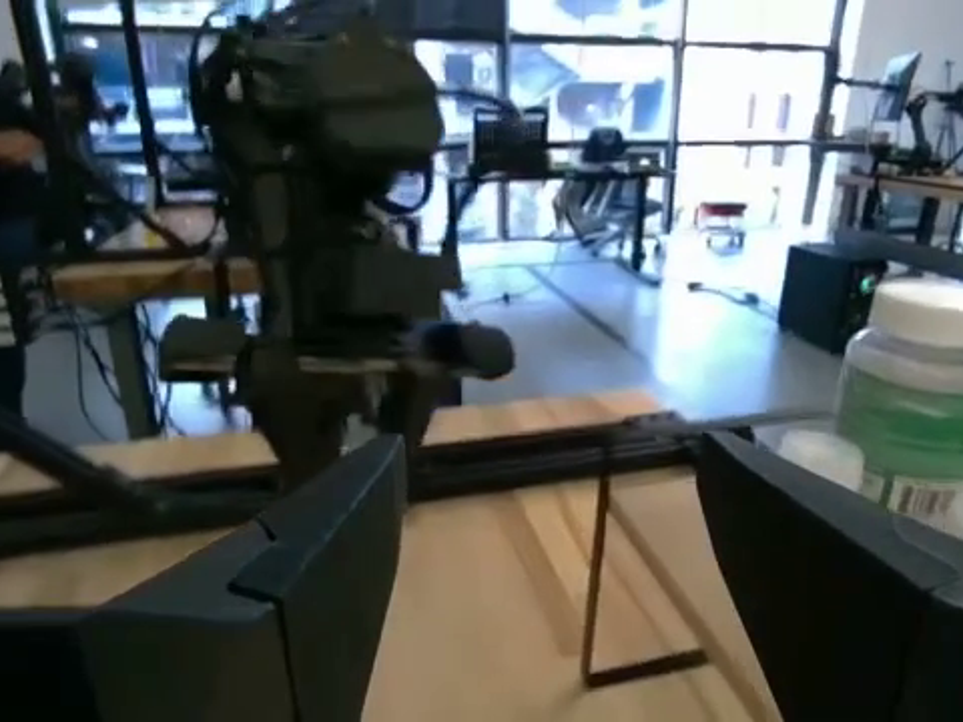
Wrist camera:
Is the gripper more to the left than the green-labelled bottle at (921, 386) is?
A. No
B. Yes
B
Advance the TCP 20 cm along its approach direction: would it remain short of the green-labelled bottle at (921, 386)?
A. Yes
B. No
B
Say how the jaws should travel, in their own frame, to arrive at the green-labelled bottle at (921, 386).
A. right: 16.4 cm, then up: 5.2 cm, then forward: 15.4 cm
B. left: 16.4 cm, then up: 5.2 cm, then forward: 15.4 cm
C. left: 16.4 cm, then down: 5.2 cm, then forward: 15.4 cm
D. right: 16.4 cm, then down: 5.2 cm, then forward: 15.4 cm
D
